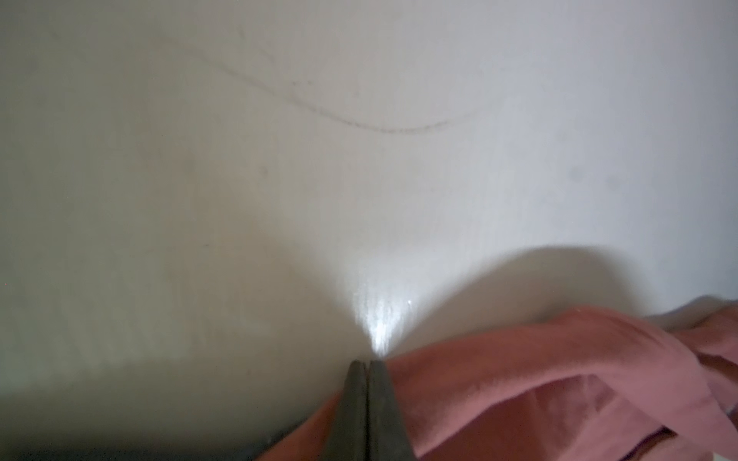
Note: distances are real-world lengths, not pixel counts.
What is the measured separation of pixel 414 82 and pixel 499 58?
32 millimetres

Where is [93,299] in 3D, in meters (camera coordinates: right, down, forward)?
(-0.068, 0.016, 0.064)

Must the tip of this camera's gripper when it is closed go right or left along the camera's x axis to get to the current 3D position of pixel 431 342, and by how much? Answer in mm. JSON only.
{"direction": "right", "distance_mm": 27}

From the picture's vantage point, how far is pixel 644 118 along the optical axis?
0.115 m

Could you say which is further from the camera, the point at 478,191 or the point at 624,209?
the point at 624,209

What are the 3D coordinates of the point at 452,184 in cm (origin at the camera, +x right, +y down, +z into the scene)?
(3.0, -1.5, 9.0)

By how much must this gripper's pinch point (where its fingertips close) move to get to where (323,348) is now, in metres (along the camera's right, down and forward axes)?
(-0.015, -0.012, -0.004)

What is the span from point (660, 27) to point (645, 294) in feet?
0.442

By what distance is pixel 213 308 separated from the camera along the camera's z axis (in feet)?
0.244

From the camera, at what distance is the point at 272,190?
2.81 inches

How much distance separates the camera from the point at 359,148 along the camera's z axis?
7.6 cm

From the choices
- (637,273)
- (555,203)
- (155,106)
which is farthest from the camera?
(637,273)

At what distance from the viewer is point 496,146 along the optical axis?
0.092 meters

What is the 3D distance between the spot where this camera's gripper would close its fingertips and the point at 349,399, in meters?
0.023

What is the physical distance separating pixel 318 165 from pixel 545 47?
0.087 meters

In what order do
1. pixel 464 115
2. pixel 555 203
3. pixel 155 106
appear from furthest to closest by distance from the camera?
pixel 555 203, pixel 464 115, pixel 155 106

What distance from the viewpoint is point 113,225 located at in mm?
61

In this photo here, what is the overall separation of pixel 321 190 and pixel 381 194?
0.75 inches

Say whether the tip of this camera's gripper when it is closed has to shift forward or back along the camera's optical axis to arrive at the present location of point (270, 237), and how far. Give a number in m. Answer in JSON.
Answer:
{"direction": "back", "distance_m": 0.020}

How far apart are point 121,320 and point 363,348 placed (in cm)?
7.2

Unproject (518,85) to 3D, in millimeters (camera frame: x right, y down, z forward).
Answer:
(52, -47, 89)

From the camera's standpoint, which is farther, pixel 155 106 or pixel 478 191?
pixel 478 191

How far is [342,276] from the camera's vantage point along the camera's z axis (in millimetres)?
86

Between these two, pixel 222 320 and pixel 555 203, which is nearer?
pixel 222 320

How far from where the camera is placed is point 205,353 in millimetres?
77

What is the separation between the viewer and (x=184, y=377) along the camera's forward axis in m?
0.076

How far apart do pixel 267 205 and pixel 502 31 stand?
89 mm
